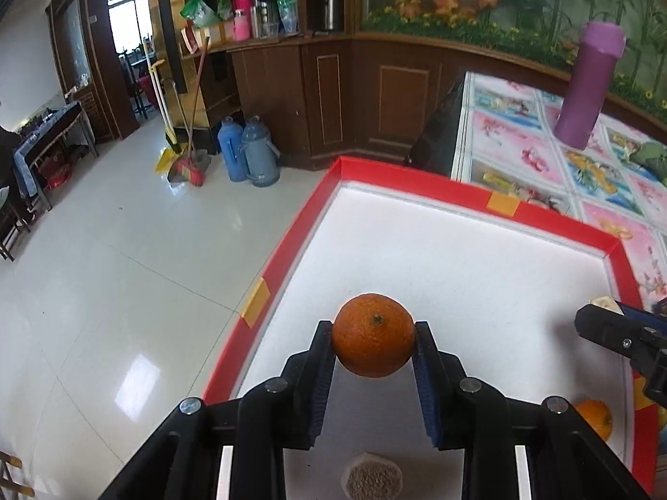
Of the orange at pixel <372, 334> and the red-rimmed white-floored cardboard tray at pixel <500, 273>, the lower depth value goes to the orange.
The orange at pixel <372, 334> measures 0.031m across.
